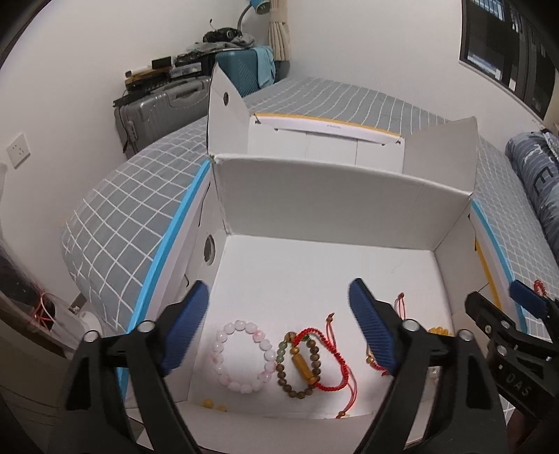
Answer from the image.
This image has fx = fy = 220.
Q1. What's nearer the camera in this picture, the spot at pixel column 290, row 105 or the spot at pixel column 310, row 132?
A1. spot at pixel column 310, row 132

Q2. What's the 3D distance the spot at pixel column 310, row 132 to the spot at pixel column 218, row 318? Answer in centimetres. Digits only.
A2. 37.2

Q3. Guess how far the spot at pixel column 254, row 60 is from the lens. Answer in centimetres. Digits only.
A3. 80.4

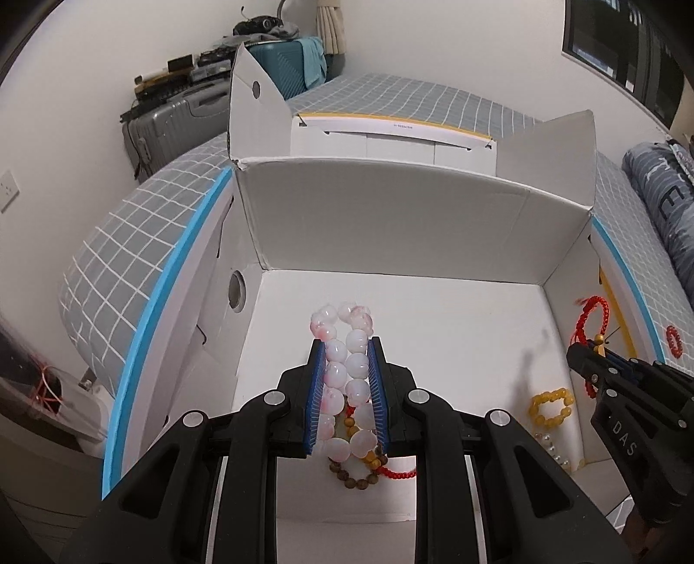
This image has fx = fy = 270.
Q4. What's nearer the camera in this picture, the spot at pixel column 453, row 332 or the spot at pixel column 290, row 444?
A4. spot at pixel column 290, row 444

Q5. What's the 3D distance the spot at pixel column 443, row 231 to the spot at pixel column 290, row 444? Answer in centimetres. Digits only.
A5. 20.0

Q6. Guess how far the spot at pixel column 233, row 220 is from the lens. Answer in centimetres. Digits only.
A6. 18.0

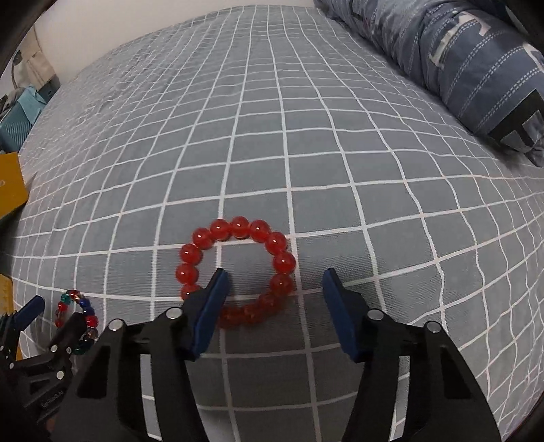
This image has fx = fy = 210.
Q7. What's the 3D distance the spot at pixel column 349, row 190 to the spot at pixel column 350, row 78? Answer in centimetres. Digits only.
A7. 24.3

Q8. Guess how far the spot at pixel column 318, row 131 is from the lens. Answer in centimetres. Digits only.
A8. 18.6

